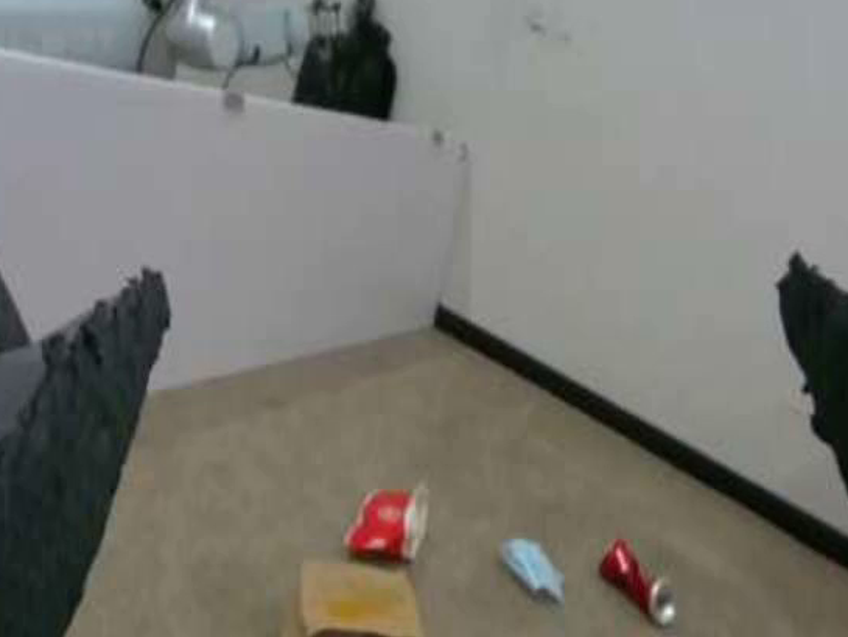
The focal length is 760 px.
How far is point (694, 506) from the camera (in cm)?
159.7
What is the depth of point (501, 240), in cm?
197.9
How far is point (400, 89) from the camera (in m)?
2.132
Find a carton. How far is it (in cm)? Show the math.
Position in the image: (388, 524)
Endpoints: (353, 521), (425, 526)
Size in pixels = sqrt((425 - 353)^2 + (526 - 521)^2) = 72 px
True size ≈ 10.6 cm
Depth = focal length * true size / size in pixels = 760 * 10.6 / 72 = 111.9 cm
